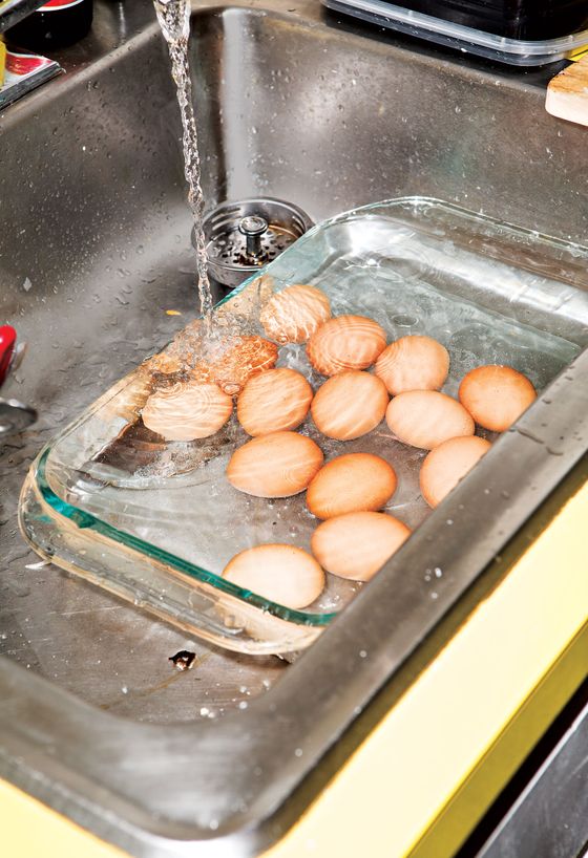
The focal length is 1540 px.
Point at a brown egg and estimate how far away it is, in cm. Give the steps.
Pixel: (277, 574)
Endpoints: (227, 563), (323, 584)
Apparent span = √((323 - 227)² + (584 - 563)²) = 98 px
Physical span ≈ 5.5 cm
Depth = focal length · physical span / apparent span = 1540 · 5.5 / 98 = 86.4 cm
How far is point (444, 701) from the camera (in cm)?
71.2
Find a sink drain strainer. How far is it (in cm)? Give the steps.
Pixel: (250, 236)
Endpoints: (208, 259), (300, 209)
Apparent span = √((300 - 208)² + (259 - 209)²) = 105 px
Physical span ≈ 8.2 cm
Depth = focal length · physical span / apparent span = 1540 · 8.2 / 105 = 120.3 cm
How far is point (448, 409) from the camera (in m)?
0.920
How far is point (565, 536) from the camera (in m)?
0.762
